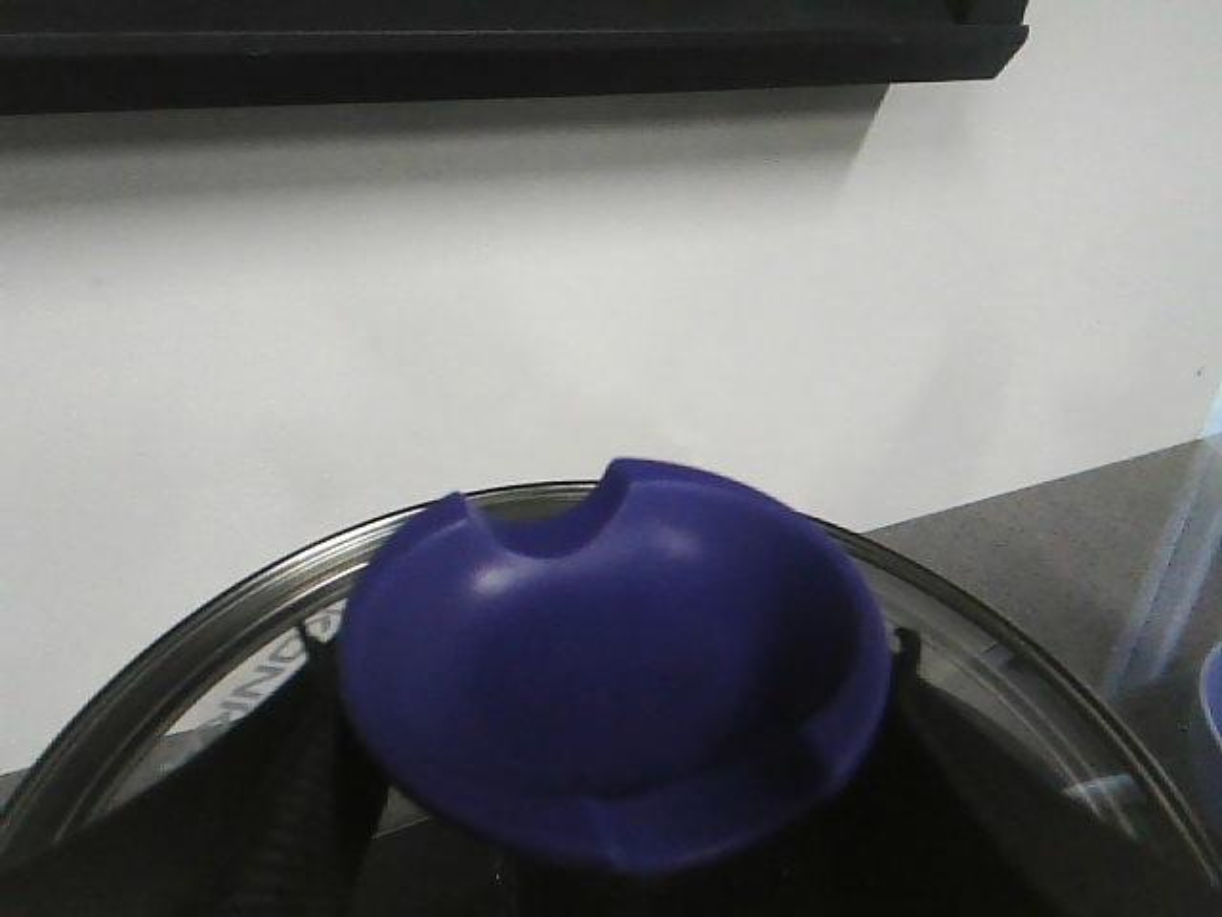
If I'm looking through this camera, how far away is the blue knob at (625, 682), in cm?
Around 10.5 cm.
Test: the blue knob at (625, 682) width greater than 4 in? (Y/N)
N.
